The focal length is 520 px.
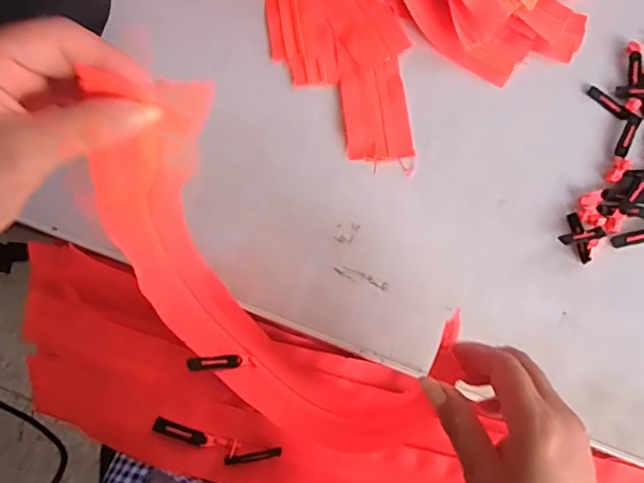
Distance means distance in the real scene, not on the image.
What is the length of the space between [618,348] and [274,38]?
0.442 m

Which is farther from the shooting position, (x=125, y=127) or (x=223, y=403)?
(x=223, y=403)

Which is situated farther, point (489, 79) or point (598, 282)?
point (489, 79)

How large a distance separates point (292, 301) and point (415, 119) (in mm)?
218

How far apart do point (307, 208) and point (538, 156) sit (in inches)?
9.03

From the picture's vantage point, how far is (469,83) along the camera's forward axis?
53.1 cm

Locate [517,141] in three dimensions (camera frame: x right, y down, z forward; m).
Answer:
(0.192, -0.098, 0.513)

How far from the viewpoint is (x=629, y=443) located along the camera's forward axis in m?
0.429

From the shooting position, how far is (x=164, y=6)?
22.04 inches

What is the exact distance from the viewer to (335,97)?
1.724 ft

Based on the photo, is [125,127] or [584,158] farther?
[584,158]

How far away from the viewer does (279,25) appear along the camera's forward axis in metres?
0.554

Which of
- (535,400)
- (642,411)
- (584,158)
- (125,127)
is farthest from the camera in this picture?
(584,158)

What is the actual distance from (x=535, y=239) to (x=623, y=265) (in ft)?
0.254

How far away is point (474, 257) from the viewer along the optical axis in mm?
481

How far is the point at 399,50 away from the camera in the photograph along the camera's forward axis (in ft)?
1.767

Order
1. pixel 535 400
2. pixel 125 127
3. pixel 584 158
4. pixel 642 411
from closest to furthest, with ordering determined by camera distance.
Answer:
pixel 125 127, pixel 535 400, pixel 642 411, pixel 584 158

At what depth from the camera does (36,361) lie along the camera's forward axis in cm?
52.7

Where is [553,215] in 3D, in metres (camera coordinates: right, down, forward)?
(0.216, -0.024, 0.485)

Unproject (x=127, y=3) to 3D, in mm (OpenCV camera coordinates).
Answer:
(-209, -256, 557)

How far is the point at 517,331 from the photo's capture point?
0.457 meters

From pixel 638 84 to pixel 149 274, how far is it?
0.498 m

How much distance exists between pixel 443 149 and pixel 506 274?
13.4cm
